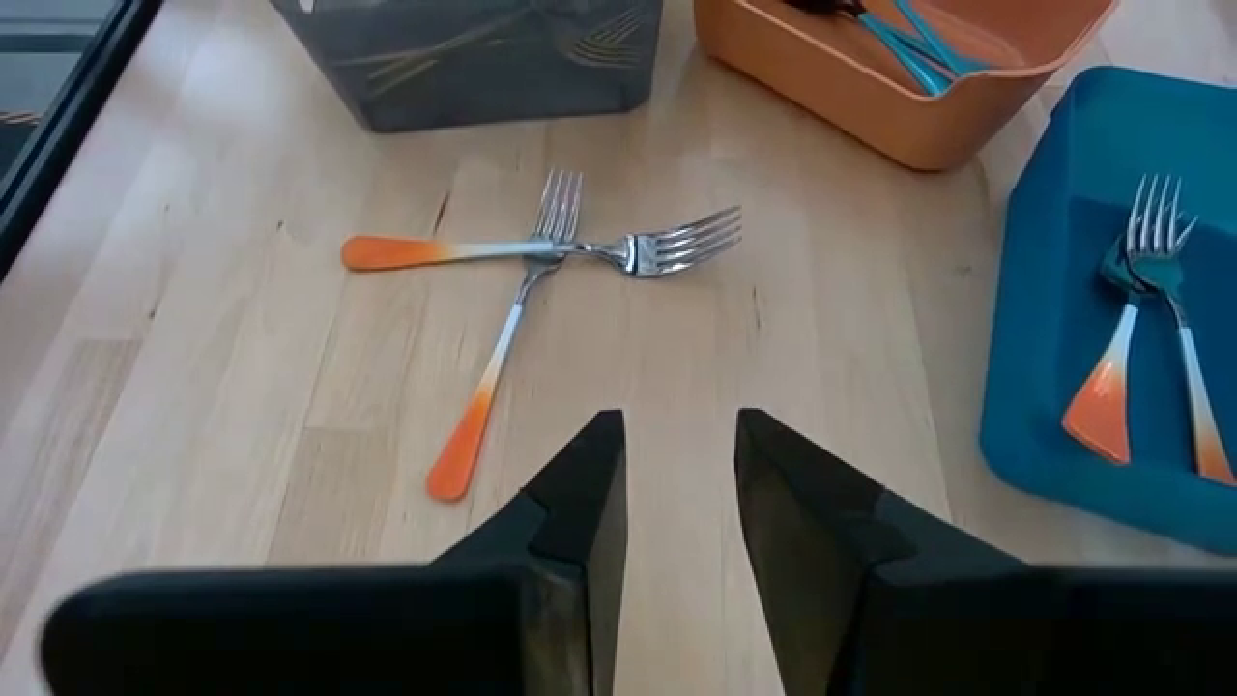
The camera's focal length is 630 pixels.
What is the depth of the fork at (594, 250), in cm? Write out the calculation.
Physical size: about 19.7 cm
Edge pixels: (353, 269), (738, 239)
Apparent size = sqrt((738 - 353)^2 + (269 - 239)^2) = 386 px
Depth = focal length * physical size / apparent size = 630 * 19.7 / 386 = 32.2 cm
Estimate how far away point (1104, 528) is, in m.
0.250
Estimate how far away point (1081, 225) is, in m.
0.312
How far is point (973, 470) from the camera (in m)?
0.263
